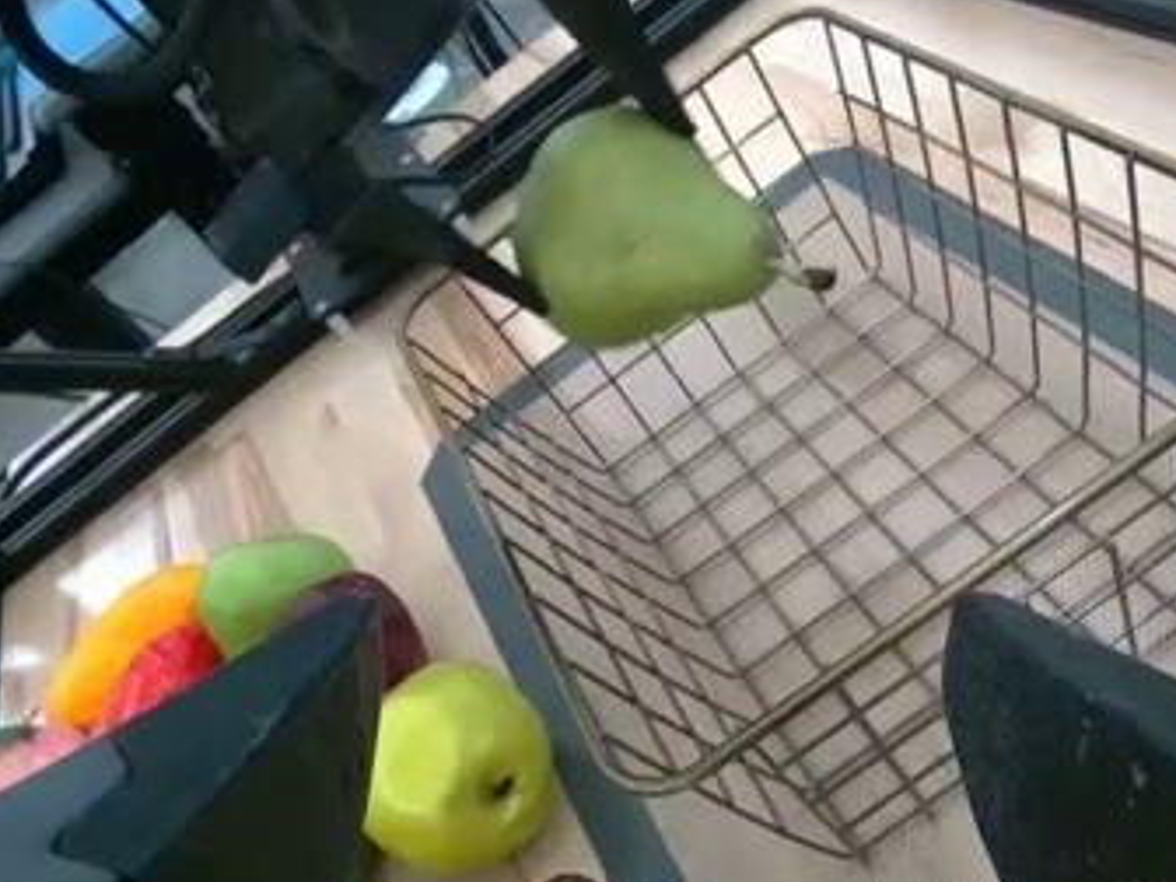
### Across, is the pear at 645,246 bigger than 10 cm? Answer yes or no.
No.

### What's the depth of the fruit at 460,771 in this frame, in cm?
40 cm.

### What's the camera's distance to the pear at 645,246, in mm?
354 mm.

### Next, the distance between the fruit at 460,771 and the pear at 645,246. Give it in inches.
8 in.

